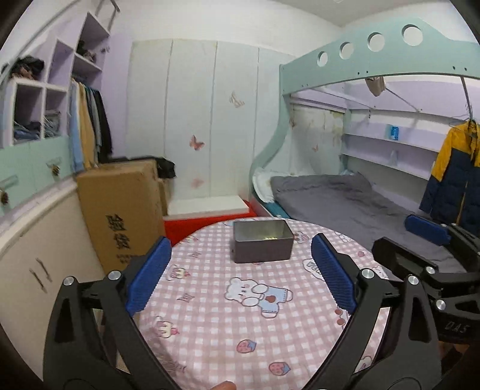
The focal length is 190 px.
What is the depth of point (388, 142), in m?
1.31
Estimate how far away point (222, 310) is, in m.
0.28
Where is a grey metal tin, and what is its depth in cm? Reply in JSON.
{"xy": [263, 244], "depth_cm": 40.1}
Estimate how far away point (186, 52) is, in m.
1.24
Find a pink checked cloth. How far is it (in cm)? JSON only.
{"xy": [227, 318], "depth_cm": 26.2}
